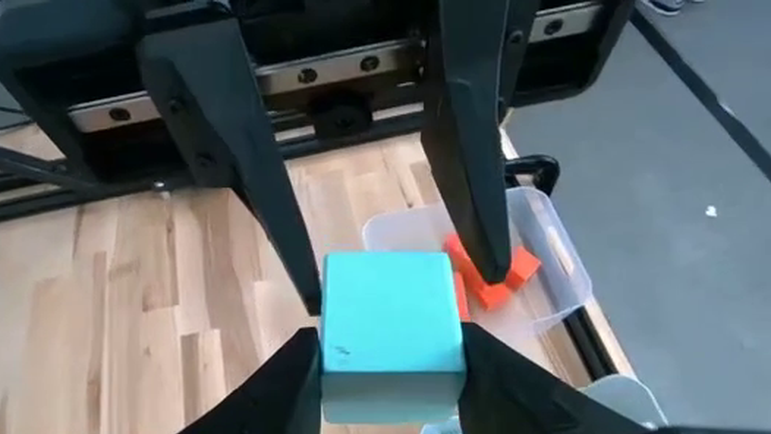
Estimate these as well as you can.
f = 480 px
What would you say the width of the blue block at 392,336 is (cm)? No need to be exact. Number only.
3
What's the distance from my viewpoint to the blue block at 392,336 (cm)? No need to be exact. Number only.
10
